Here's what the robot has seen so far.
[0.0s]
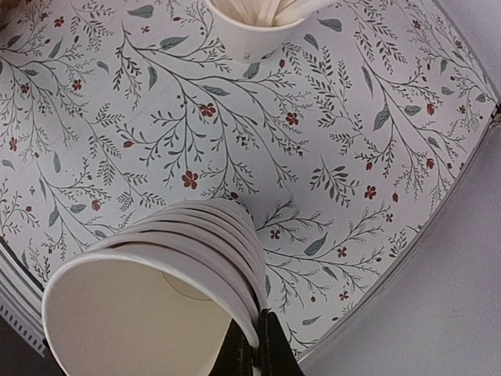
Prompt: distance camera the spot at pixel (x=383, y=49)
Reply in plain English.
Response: From the viewpoint of this photo, the spot at pixel (x=383, y=49) is 0.281 metres away.

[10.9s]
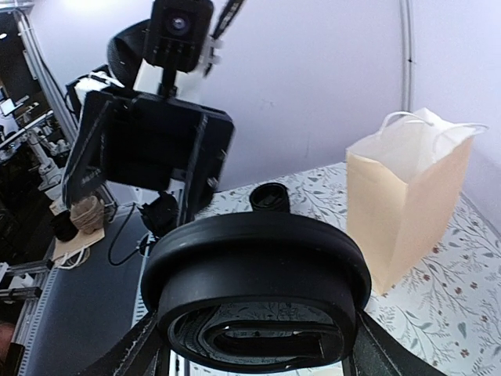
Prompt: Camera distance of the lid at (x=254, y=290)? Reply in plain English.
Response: The z-distance from the camera to the lid at (x=254, y=290) is 0.061 metres.

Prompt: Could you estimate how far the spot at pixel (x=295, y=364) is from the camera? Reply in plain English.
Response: The spot at pixel (x=295, y=364) has a depth from the camera of 0.092 metres.

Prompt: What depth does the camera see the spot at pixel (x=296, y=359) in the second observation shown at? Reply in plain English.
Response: The z-distance from the camera to the spot at pixel (x=296, y=359) in the second observation shown is 0.092 metres.

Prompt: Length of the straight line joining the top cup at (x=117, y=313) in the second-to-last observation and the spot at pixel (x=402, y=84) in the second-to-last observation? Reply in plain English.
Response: The top cup at (x=117, y=313) in the second-to-last observation and the spot at pixel (x=402, y=84) in the second-to-last observation sit about 0.369 metres from each other.

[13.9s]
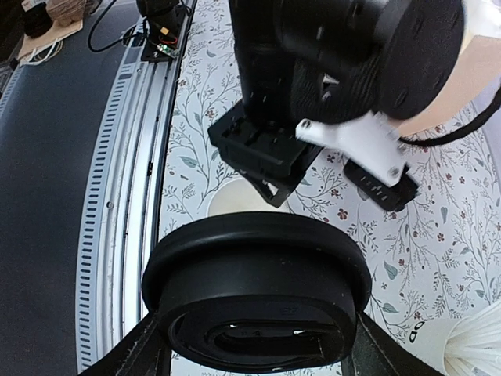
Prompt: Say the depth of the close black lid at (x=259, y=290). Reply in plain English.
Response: From the viewpoint of this photo, the close black lid at (x=259, y=290) is 0.064 metres away.

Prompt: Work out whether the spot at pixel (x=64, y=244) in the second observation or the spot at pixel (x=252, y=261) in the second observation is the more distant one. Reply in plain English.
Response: For the spot at pixel (x=64, y=244) in the second observation versus the spot at pixel (x=252, y=261) in the second observation, the deeper object is the spot at pixel (x=64, y=244) in the second observation.

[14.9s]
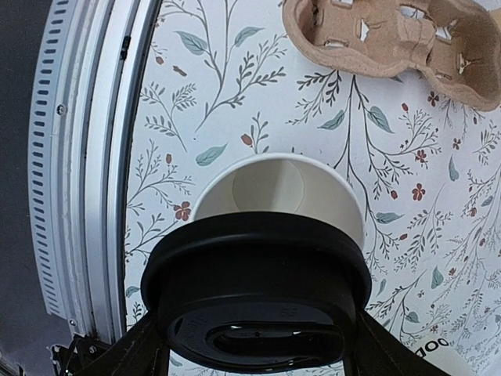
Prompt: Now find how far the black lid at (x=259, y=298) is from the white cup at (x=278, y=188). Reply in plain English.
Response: Measured in 3D, the distance from the white cup at (x=278, y=188) to the black lid at (x=259, y=298) is 0.168 metres.

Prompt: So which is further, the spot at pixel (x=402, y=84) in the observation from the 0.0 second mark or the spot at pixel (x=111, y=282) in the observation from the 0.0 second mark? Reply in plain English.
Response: Of the two, the spot at pixel (x=402, y=84) in the observation from the 0.0 second mark and the spot at pixel (x=111, y=282) in the observation from the 0.0 second mark, the farther is the spot at pixel (x=402, y=84) in the observation from the 0.0 second mark.

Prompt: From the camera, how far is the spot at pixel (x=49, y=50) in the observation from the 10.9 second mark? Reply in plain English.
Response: The spot at pixel (x=49, y=50) in the observation from the 10.9 second mark has a depth from the camera of 0.511 metres.

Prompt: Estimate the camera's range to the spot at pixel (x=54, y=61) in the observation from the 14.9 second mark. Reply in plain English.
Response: The spot at pixel (x=54, y=61) in the observation from the 14.9 second mark has a depth from the camera of 0.201 metres.

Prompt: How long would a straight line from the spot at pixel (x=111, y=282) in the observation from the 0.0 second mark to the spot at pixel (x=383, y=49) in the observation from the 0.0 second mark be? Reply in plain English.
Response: The distance separating the spot at pixel (x=111, y=282) in the observation from the 0.0 second mark and the spot at pixel (x=383, y=49) in the observation from the 0.0 second mark is roughly 0.363 metres.

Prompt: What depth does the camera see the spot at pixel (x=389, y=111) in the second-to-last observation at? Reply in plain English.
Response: The distance between the lens and the spot at pixel (x=389, y=111) in the second-to-last observation is 0.082 metres.

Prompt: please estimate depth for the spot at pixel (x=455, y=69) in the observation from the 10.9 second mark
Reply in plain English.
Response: Along the camera's viewing axis, the spot at pixel (x=455, y=69) in the observation from the 10.9 second mark is 0.475 metres out.

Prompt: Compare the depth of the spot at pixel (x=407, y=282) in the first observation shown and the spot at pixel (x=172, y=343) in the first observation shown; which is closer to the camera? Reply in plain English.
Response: Comparing the spot at pixel (x=407, y=282) in the first observation shown with the spot at pixel (x=172, y=343) in the first observation shown, the nearer to the camera is the spot at pixel (x=172, y=343) in the first observation shown.

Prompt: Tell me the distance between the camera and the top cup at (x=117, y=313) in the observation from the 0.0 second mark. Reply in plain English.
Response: The camera's distance to the top cup at (x=117, y=313) in the observation from the 0.0 second mark comes out to 0.103 metres.

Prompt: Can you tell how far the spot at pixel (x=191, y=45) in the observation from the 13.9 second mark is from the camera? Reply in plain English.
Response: Along the camera's viewing axis, the spot at pixel (x=191, y=45) in the observation from the 13.9 second mark is 0.498 metres out.

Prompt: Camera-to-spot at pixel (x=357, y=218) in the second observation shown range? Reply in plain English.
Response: Relative to the camera, the spot at pixel (x=357, y=218) in the second observation shown sits at a depth of 0.401 metres.

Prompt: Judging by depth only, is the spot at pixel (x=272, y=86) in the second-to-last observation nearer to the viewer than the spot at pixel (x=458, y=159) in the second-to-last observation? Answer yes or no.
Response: yes

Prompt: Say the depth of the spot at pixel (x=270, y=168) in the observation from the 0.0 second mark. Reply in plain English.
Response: From the lens, the spot at pixel (x=270, y=168) in the observation from the 0.0 second mark is about 0.283 metres away.

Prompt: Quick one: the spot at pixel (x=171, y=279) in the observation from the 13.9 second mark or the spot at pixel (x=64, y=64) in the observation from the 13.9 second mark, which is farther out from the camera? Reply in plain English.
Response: Looking at the spot at pixel (x=64, y=64) in the observation from the 13.9 second mark and the spot at pixel (x=171, y=279) in the observation from the 13.9 second mark, the one further back is the spot at pixel (x=64, y=64) in the observation from the 13.9 second mark.

